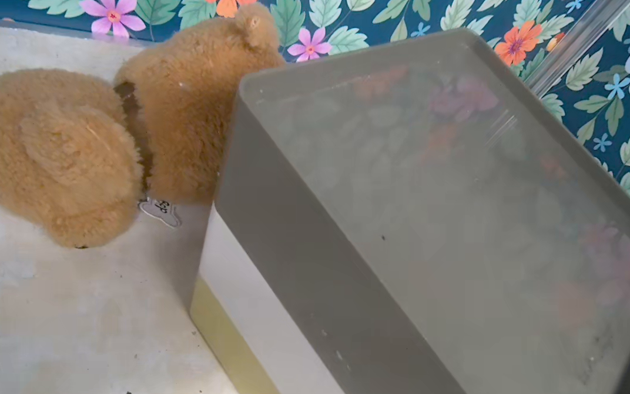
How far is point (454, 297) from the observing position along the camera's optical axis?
0.152 meters

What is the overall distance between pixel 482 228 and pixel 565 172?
98 mm

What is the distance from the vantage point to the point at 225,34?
31.5 cm

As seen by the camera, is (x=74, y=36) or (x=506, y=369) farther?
(x=74, y=36)

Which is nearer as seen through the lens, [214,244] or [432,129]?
[432,129]

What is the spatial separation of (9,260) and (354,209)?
0.287m

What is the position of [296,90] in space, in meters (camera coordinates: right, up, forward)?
(-0.008, 0.043, 0.185)

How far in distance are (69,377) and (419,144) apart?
275mm

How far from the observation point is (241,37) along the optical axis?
31.3cm

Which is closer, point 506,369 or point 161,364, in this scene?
point 506,369

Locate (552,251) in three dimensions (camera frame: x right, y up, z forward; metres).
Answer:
(0.120, -0.026, 0.190)

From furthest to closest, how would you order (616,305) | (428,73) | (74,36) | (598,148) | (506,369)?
(598,148) > (74,36) > (428,73) > (616,305) > (506,369)

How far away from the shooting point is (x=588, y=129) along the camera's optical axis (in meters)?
0.719

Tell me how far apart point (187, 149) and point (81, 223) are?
91 millimetres

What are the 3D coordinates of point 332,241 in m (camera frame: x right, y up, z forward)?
(0.007, -0.016, 0.149)

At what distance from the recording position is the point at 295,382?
215 millimetres

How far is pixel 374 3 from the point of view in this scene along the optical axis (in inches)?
22.79

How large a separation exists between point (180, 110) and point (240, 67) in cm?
5.3

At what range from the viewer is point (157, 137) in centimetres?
30.7

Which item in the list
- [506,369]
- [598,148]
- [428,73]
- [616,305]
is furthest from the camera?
[598,148]

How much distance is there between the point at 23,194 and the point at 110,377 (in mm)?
131

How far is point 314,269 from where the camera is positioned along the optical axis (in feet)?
0.534

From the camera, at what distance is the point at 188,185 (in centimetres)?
33.5
